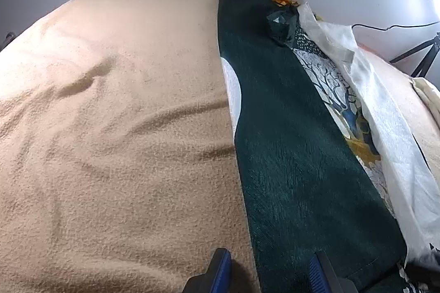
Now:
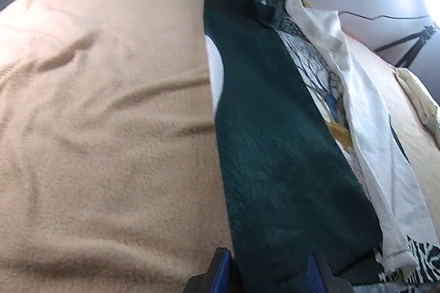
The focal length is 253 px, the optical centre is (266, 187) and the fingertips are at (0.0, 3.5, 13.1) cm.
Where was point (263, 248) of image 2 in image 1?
[286, 267]
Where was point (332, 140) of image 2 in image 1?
[353, 156]
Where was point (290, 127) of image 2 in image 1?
[310, 145]
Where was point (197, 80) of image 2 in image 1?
[216, 103]
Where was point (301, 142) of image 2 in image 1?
[321, 159]
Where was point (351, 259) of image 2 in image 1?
[374, 275]
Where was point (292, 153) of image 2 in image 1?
[313, 171]
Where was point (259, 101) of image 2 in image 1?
[278, 122]
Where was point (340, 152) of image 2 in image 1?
[361, 167]
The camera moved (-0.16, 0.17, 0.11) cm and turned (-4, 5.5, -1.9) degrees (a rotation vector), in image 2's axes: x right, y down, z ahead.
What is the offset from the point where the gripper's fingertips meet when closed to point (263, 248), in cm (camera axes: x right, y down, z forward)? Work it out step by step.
Match in image 1: (286, 267)
Lens distortion: small
With the camera's turn undone = (286, 267) rotated by (4, -5.5, 1.9) degrees = (259, 248)
Disparity in x = 259 - 263 = -4 px, too small to triangulate
Depth by eye ≈ 12.7 cm
Right of the camera = (x - centre x) × depth / focal length = (263 - 266) × 12.7 / 253 = -0.2 cm
Down from the camera = (y - centre y) × depth / focal length = (248 - 187) × 12.7 / 253 = 3.1 cm
From the fingertips = (right, down, depth) - fingertips = (-0.2, 3.1, 12.7) - (0.0, 3.5, 13.1) = (-0.2, -0.4, -0.4) cm
Would closing now pinch that exact spot? yes
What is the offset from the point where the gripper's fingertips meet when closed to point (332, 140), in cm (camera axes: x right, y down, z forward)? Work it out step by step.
Match in image 1: (353, 156)
Lens distortion: small
With the camera's turn undone = (353, 156) rotated by (4, -5.5, 1.9) degrees = (329, 141)
Disparity in x = 329 - 332 = -3 px, too small to triangulate
Depth by eye ≈ 20.0 cm
Right of the camera ≈ 5.5 cm
Down from the camera ≈ -3.8 cm
From the fingertips = (right, down, depth) - fingertips = (5.5, -3.8, 20.0) - (0.0, 3.5, 13.1) = (5.5, -7.3, 6.9) cm
Would closing now pinch that exact spot? no
